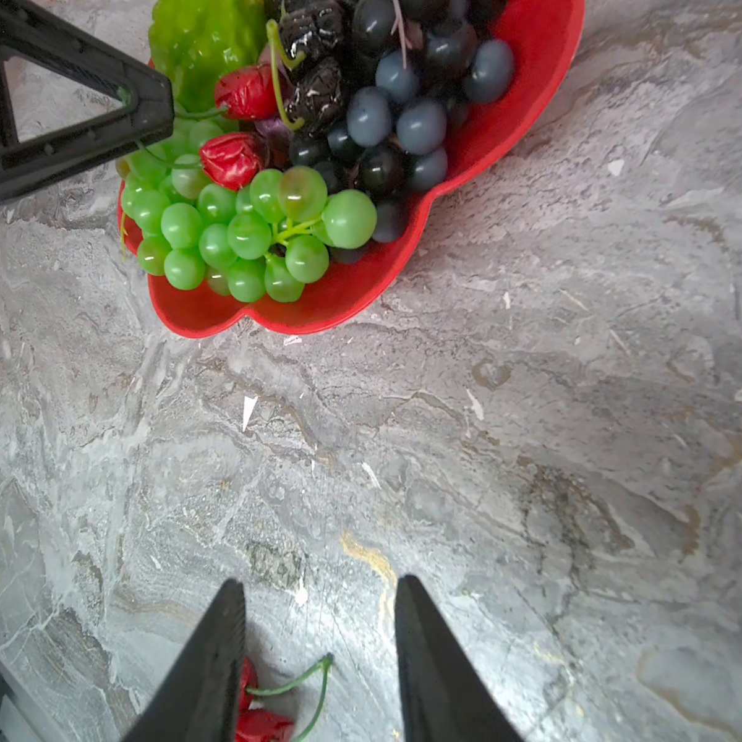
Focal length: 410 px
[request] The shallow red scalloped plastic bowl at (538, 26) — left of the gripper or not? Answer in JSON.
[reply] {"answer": false}
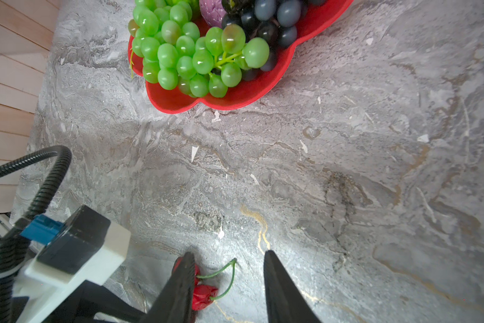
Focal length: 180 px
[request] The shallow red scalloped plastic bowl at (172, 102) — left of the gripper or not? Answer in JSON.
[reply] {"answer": true}
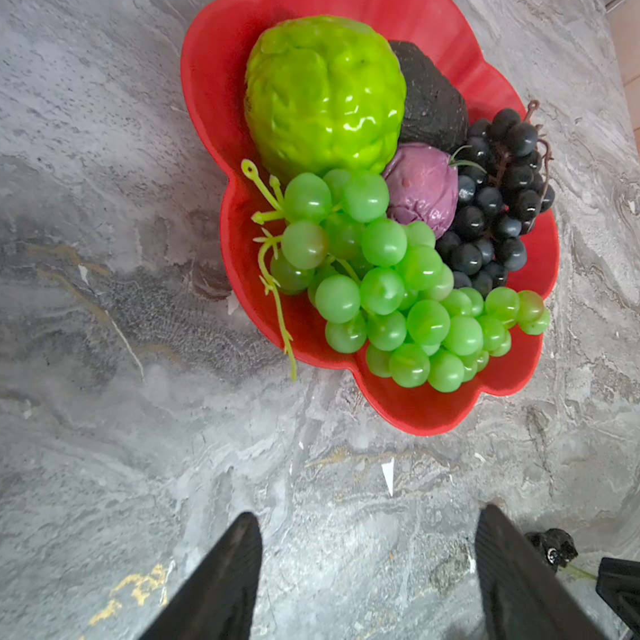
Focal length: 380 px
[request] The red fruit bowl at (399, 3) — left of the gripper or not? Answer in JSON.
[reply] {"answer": false}
